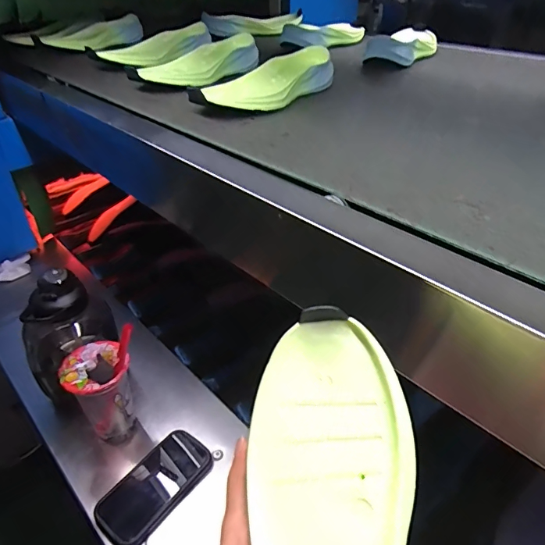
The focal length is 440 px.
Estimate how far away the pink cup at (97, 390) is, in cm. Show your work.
Edges: (123, 325), (127, 437)
Real size ≈ 16.1 cm
Apparent size = √((127 − 123)² + (437 − 325)²) = 112 px
Depth = focal length × real size ÷ apparent size = 440 × 16.1 ÷ 112 = 63.3 cm
